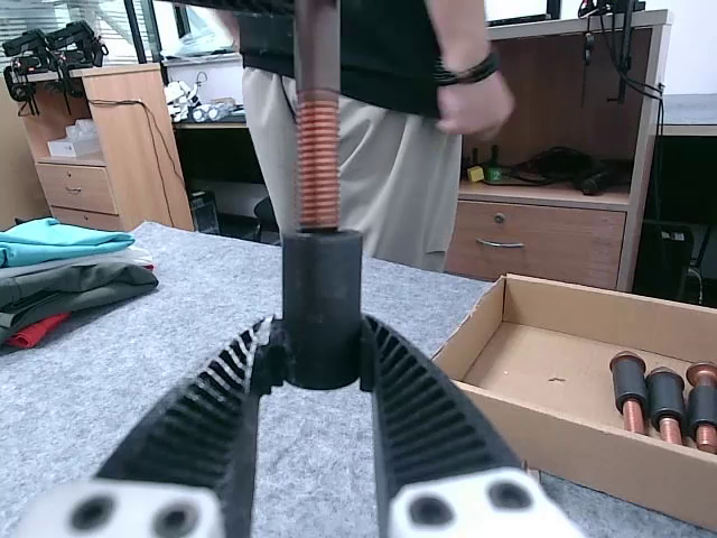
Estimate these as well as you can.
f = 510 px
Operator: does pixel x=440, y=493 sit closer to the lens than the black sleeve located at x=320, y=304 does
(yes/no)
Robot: Yes.
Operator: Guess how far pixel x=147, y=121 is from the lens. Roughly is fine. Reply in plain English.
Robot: By my estimate, pixel x=147, y=121 is 1817mm from the camera.
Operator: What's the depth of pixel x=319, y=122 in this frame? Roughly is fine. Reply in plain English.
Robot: From the lens, pixel x=319, y=122 is about 123mm away.
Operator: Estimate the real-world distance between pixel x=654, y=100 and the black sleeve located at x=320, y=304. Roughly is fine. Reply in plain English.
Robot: The distance from pixel x=654, y=100 to the black sleeve located at x=320, y=304 is 1214mm.
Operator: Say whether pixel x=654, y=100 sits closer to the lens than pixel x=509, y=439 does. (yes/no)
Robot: No.
